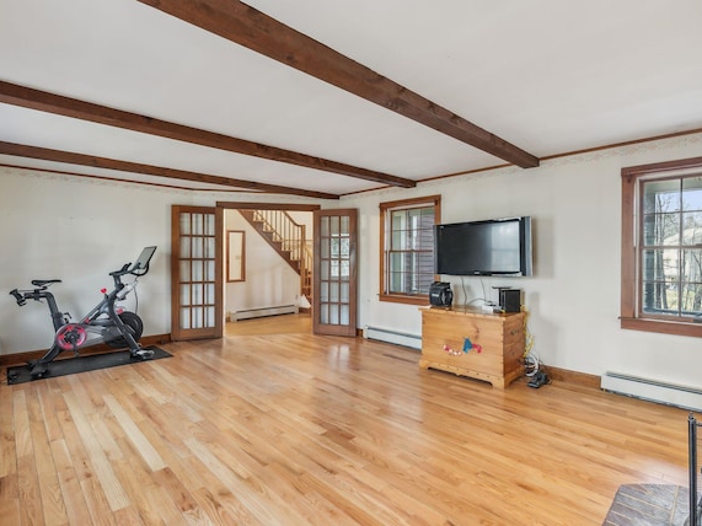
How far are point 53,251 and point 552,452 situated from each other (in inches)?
230

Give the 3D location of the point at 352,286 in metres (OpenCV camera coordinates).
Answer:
(0.01, 0.40, 6.11)

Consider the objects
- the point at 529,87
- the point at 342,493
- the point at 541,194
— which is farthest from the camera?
the point at 541,194

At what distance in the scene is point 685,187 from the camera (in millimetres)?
3443

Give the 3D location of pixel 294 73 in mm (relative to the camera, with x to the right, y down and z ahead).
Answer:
(-344, -1147, 2221)

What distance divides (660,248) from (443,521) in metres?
3.25

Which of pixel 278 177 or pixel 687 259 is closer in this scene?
pixel 687 259

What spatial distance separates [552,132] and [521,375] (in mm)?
2542

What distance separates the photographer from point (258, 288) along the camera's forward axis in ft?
27.5

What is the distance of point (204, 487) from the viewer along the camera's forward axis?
2.10 meters

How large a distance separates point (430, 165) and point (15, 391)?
5.00m

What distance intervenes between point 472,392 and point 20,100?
4.31 meters

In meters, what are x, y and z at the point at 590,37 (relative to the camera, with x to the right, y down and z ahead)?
(1.20, -1.13, 1.90)

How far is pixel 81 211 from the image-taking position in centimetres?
491

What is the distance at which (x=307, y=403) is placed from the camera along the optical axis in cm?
331

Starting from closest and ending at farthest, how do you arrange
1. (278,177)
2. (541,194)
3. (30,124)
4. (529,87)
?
(529,87) < (30,124) < (541,194) < (278,177)

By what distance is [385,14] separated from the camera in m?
1.69

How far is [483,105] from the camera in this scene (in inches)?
108

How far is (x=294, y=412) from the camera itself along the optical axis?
10.2 feet

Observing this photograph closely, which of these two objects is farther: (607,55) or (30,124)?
(30,124)

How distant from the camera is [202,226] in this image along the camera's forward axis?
19.5 ft

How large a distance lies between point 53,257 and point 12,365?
4.53ft

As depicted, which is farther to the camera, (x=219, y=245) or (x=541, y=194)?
(x=219, y=245)
